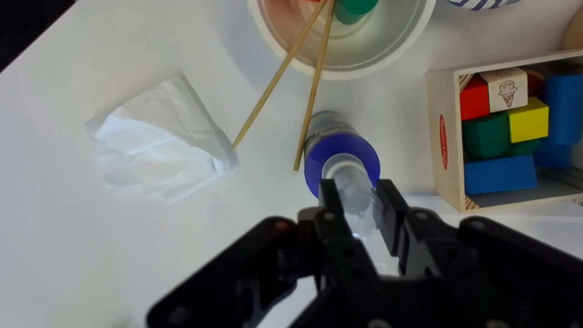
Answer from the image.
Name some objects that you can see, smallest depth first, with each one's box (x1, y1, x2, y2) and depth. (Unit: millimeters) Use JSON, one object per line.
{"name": "wooden chopstick", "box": [293, 0, 335, 171], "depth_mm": 284}
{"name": "wooden chopstick", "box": [232, 0, 328, 149], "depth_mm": 288}
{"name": "ice cream print block", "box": [480, 68, 528, 113], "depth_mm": 293}
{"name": "blue block", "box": [544, 74, 583, 145], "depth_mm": 298}
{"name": "red block", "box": [460, 75, 490, 121], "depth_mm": 300}
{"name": "yellow block", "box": [509, 97, 549, 143], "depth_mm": 303}
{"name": "wooden box", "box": [427, 50, 583, 213], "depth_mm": 305}
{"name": "blue block", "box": [464, 155, 537, 195], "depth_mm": 306}
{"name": "green block", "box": [462, 112, 511, 159], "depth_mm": 311}
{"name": "white bowl", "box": [248, 0, 435, 80], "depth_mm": 318}
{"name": "green block", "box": [506, 139, 541, 157], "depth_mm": 319}
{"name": "blue block", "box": [533, 139, 572, 168], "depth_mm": 335}
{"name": "white tissue", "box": [85, 77, 238, 203], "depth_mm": 337}

